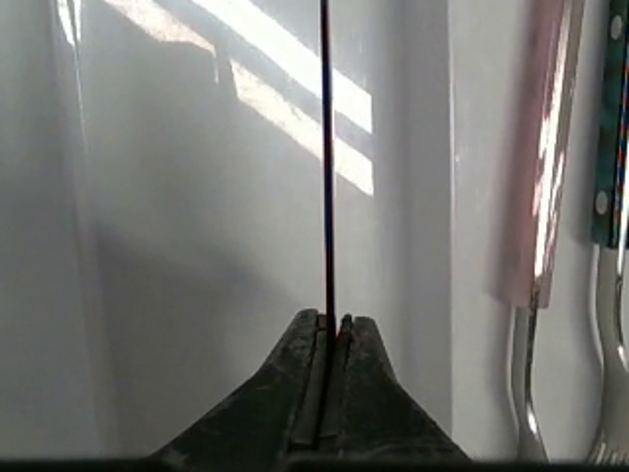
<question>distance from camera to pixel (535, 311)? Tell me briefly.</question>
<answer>Maybe 20.9 cm.</answer>
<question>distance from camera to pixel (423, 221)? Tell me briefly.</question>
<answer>Maybe 19.9 cm.</answer>
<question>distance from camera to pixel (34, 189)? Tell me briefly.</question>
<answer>Maybe 18.3 cm.</answer>
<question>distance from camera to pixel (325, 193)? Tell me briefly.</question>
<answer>Maybe 19.5 cm.</answer>
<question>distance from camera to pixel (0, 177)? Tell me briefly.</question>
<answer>Maybe 18.1 cm.</answer>
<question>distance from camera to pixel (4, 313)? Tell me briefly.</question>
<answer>Maybe 18.7 cm.</answer>
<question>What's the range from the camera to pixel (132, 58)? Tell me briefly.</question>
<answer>Around 18.2 cm.</answer>
